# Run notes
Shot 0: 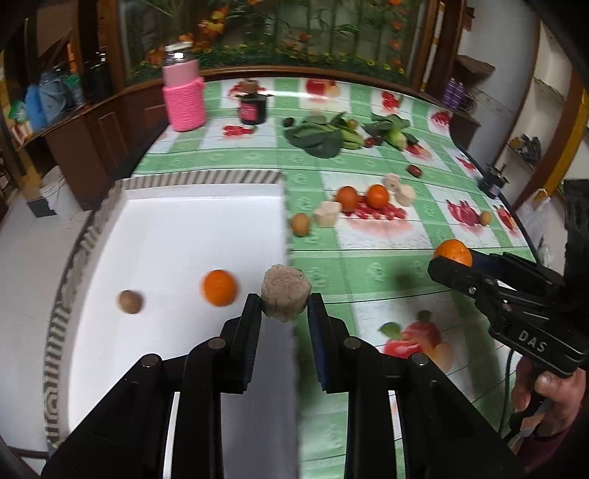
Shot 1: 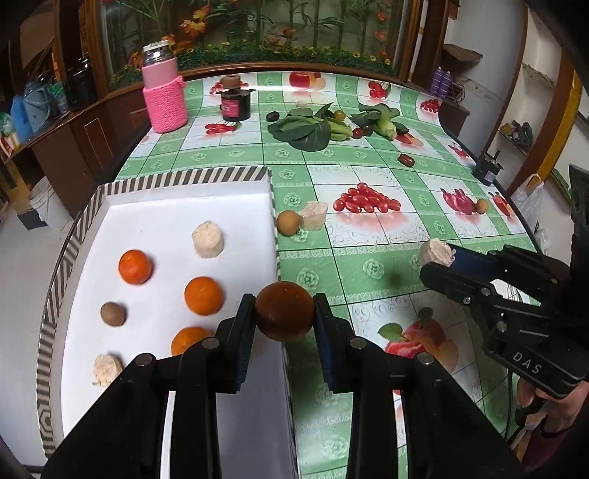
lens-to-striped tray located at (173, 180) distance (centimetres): 22.9
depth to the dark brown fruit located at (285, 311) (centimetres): 9.9
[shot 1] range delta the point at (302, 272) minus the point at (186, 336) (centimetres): 7.1
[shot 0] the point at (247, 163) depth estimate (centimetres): 32.1
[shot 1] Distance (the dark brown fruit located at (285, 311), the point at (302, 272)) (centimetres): 10.6
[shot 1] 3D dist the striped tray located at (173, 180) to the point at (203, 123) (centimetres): 22.3
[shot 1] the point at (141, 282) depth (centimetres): 17.5
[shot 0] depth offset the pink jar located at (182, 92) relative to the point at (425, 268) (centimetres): 8.9
